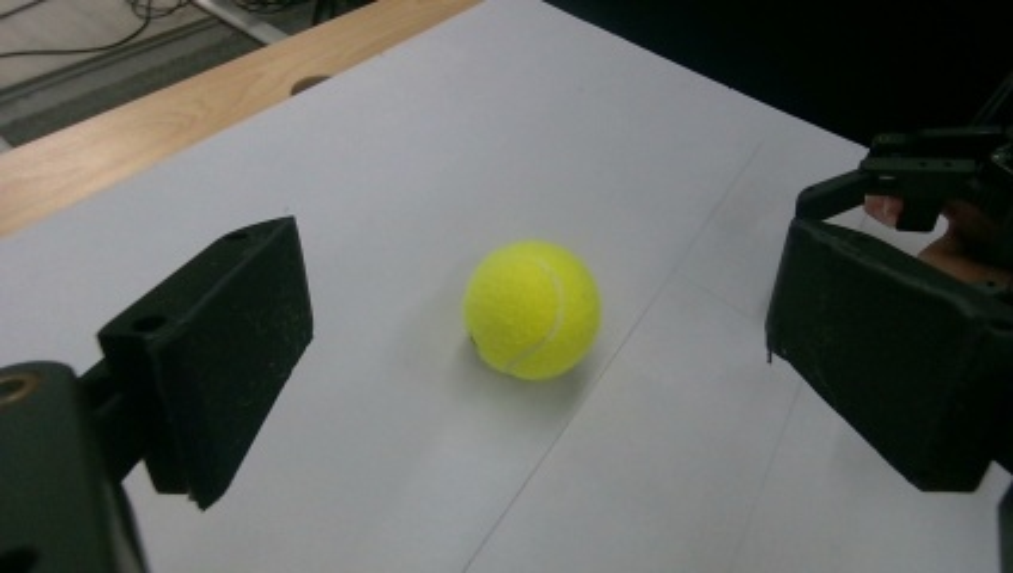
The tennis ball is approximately 64 millimeters in width.
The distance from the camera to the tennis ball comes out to 223 millimeters.
